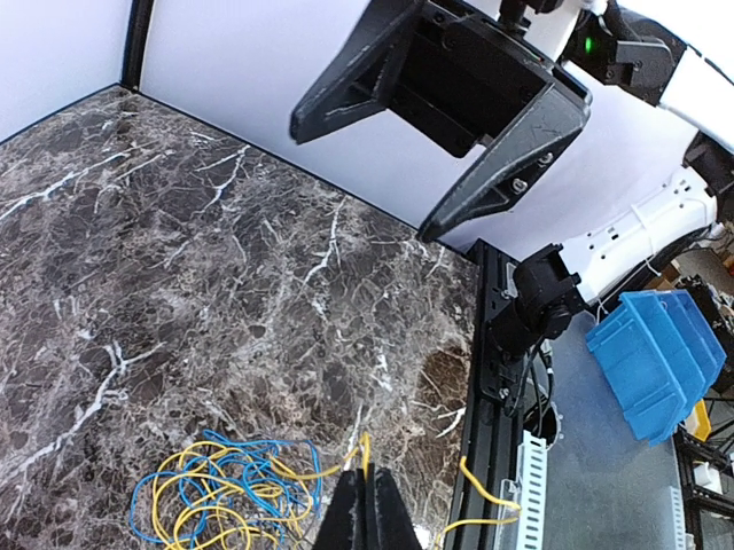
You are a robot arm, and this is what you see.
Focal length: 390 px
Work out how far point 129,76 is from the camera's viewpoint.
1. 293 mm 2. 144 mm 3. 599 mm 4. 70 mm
3

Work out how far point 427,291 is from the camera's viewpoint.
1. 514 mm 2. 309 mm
1

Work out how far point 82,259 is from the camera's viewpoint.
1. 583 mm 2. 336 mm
2

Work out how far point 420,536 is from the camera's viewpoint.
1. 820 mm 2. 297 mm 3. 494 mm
2

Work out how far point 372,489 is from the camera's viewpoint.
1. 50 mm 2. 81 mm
2

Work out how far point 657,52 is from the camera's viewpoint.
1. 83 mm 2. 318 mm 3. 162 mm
3

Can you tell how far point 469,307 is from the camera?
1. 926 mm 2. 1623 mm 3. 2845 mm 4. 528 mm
4

